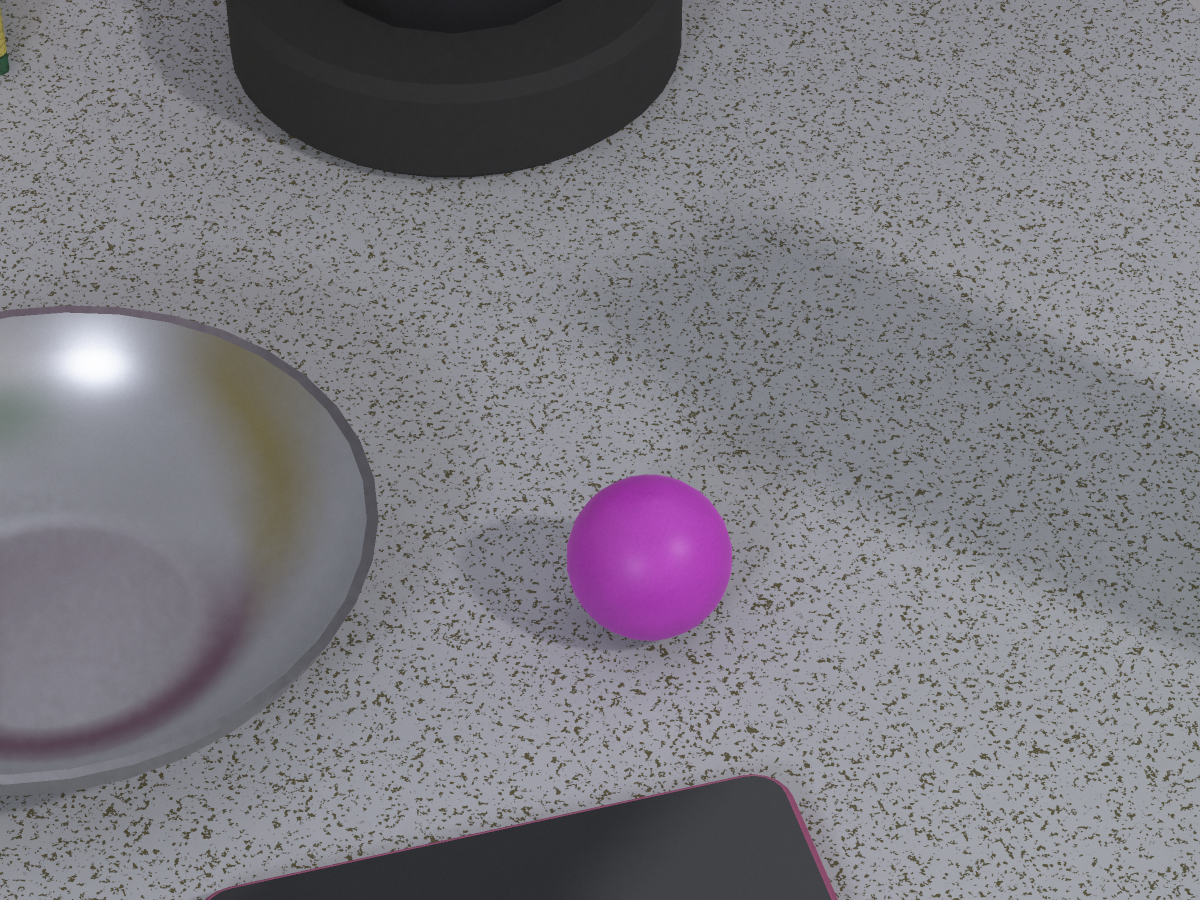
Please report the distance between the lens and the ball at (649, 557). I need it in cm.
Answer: 84.0 centimetres
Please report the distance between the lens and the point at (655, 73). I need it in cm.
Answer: 102.5 centimetres
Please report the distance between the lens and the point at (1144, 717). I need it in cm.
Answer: 85.1 centimetres
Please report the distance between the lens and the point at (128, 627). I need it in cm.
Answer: 86.7 centimetres
